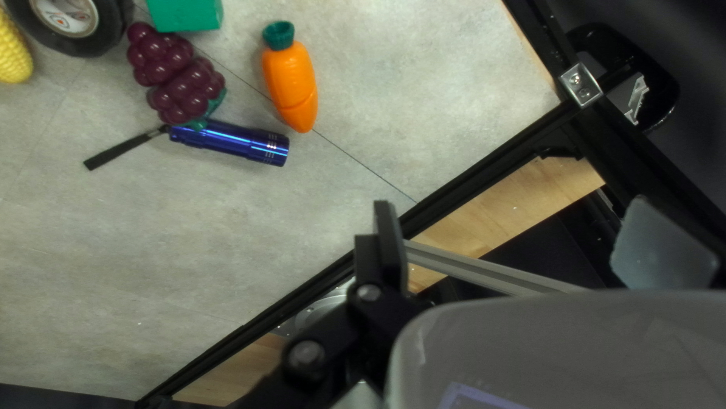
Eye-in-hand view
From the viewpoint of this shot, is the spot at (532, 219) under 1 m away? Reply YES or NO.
YES
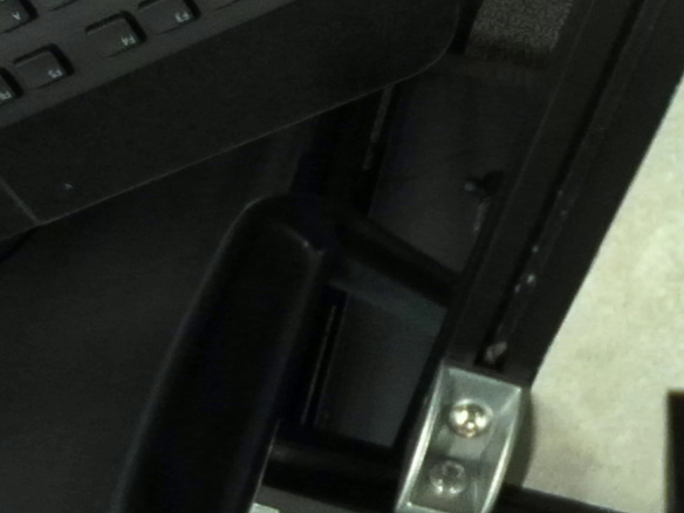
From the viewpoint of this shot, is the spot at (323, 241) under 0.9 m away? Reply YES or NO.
YES
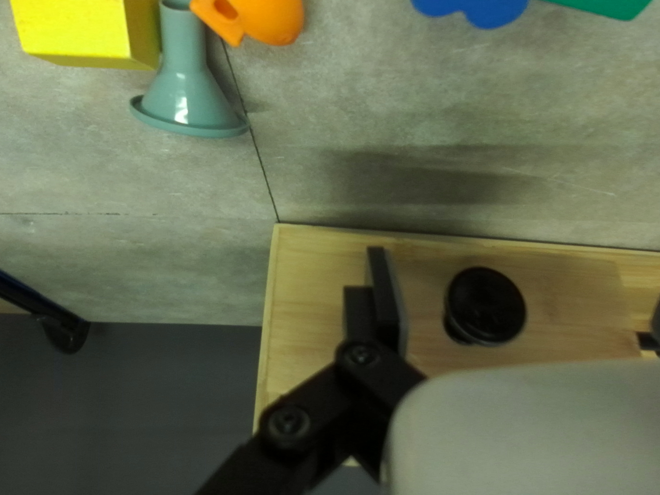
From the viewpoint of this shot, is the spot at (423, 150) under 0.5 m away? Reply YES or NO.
YES
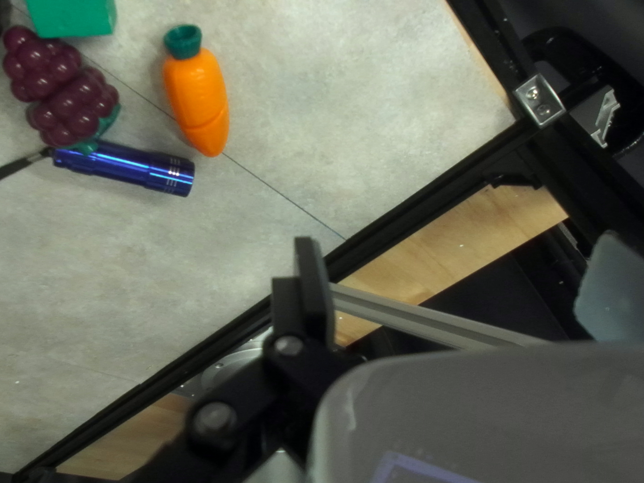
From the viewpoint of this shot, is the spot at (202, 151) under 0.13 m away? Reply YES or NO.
NO
